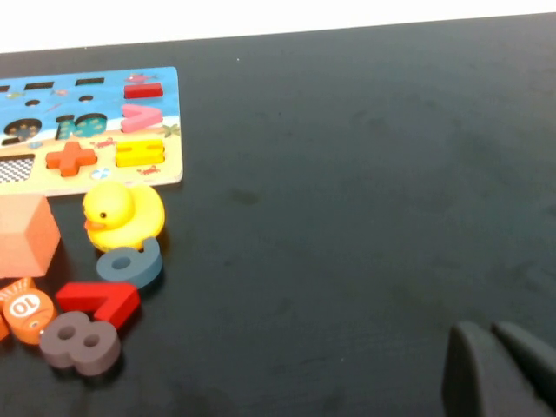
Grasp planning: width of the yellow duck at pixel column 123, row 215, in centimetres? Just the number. 4.3
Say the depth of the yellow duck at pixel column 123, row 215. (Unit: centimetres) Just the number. 29.8
